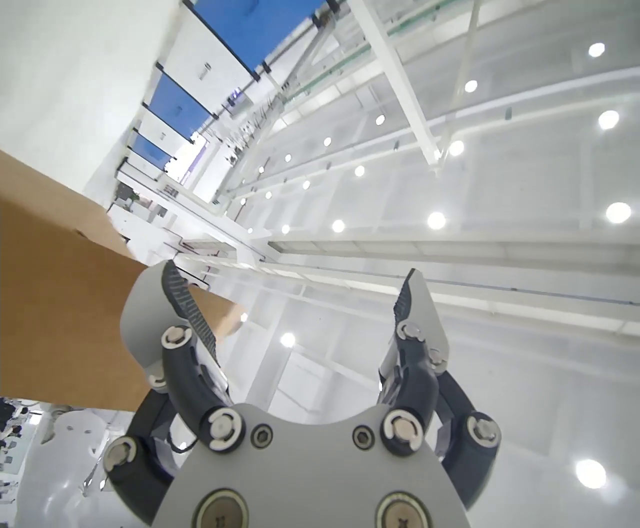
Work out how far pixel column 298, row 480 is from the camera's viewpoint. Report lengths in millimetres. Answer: 51
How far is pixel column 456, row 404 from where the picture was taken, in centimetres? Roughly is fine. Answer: 8
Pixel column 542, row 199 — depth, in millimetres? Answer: 3246
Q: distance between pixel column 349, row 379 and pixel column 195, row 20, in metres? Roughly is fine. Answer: 6.80
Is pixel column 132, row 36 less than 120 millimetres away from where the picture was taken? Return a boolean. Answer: false
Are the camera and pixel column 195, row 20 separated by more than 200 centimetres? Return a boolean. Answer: true
